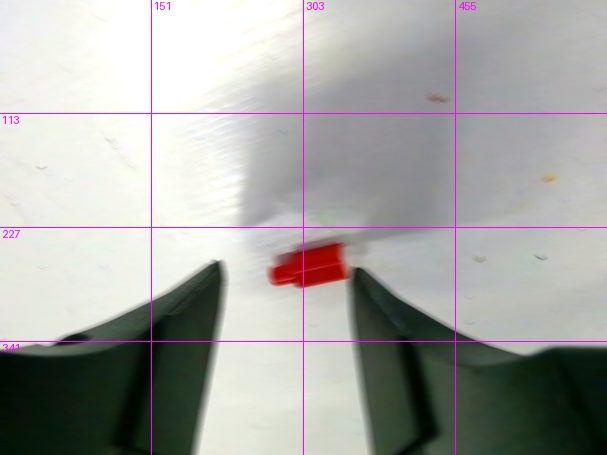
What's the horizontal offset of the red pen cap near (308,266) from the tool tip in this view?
right: 0.3 in

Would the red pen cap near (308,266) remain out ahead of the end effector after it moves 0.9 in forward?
no

